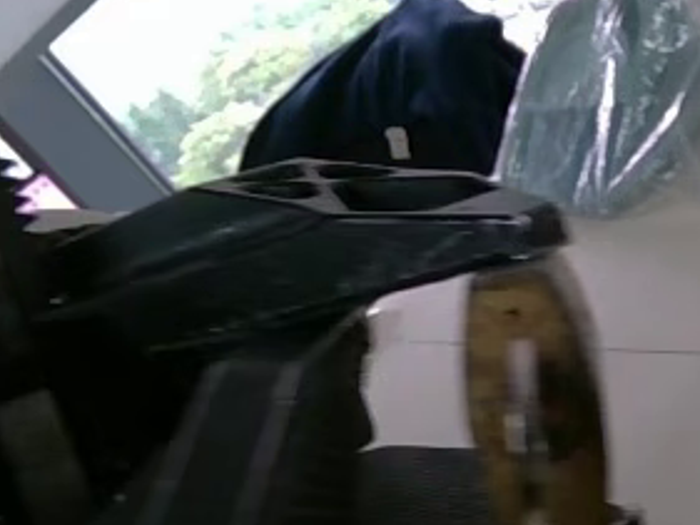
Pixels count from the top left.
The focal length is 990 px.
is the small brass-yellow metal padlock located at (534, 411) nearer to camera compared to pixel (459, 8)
yes
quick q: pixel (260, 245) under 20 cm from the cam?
yes
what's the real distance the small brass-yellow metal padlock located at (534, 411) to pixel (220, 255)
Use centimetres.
Somewhere around 3.9 cm.
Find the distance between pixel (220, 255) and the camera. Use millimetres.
Looks like 114 mm.
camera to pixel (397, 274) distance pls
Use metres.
About 0.103 m.
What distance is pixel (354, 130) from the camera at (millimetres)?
Approximately 935 mm.
